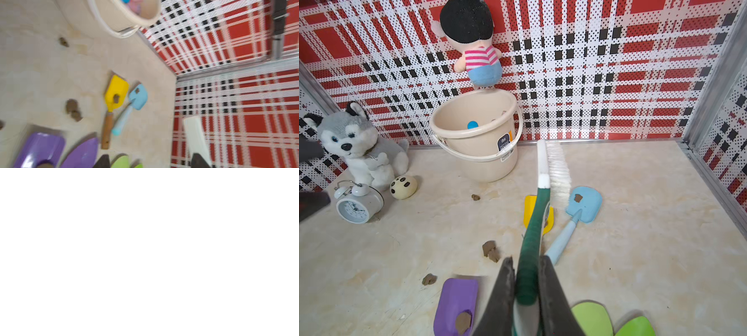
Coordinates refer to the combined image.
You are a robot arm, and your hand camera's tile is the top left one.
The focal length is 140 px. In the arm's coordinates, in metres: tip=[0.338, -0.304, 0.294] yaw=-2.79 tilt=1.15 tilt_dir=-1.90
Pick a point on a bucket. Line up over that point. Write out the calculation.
Bucket: at (77, 0)
Where the gripper would land: (19, 143)
Error right in the picture ≈ 0.010 m
Error up in the picture ≈ 0.250 m
Picture right, in the arm's axes = (cos(yaw), sin(yaw)) = (cos(-2.79), sin(-2.79)) = (-0.939, -0.344)
Picture up, in the arm's axes = (-sin(yaw), cos(yaw)) = (0.344, -0.939)
Move = error right × picture right + error up × picture up = 0.010 × (-0.939, -0.344) + 0.250 × (0.344, -0.939) = (0.077, -0.238) m
Goal = tip + move = (0.338, -0.304) + (0.077, -0.238) = (0.415, -0.542) m
Distance to move = √(0.077² + (-0.238)²) = 0.250 m
Lined up to begin with (within 0.02 m)? 0.250 ≥ 0.02, so no
